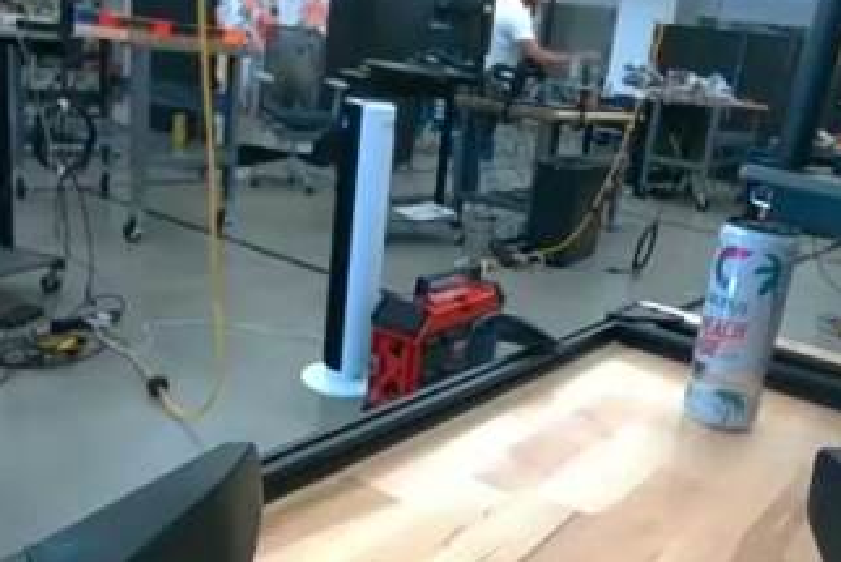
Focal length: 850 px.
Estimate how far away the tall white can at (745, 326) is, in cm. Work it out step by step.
True size ≈ 5.8 cm
Endpoints: (699, 317), (776, 333)
Size in pixels = sqrt((776 - 699)^2 + (333 - 317)^2) = 79 px
Depth = focal length * true size / size in pixels = 850 * 5.8 / 79 = 62.4 cm
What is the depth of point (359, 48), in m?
3.797
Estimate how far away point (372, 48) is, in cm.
383.4
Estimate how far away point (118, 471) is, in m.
2.022
